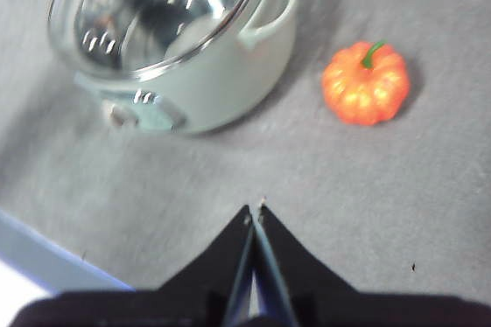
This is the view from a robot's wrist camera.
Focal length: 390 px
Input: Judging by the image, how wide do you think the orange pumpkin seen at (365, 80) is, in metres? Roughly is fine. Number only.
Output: 0.08
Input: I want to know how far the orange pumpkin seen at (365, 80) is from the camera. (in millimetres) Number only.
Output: 364
